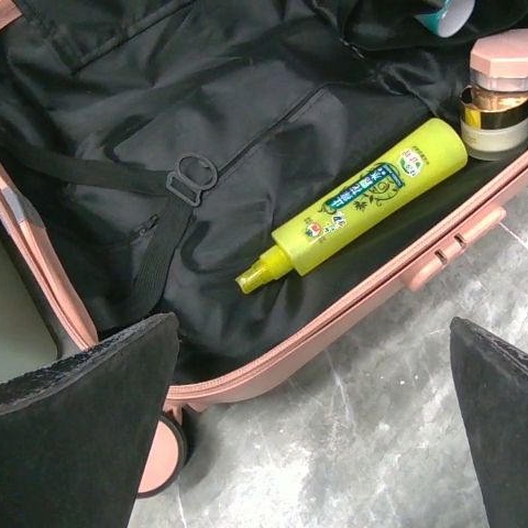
<question>How broad is the yellow bottle? No need to be exact.</question>
<answer>42 mm</answer>
<question>How far does the yellow bottle extend at its longest? No need to be exact.</question>
<answer>212 mm</answer>
<question>Please determine how far apart the jar at (507, 89) and the yellow bottle at (361, 210) are. No need to be exact.</question>
<answer>146 mm</answer>
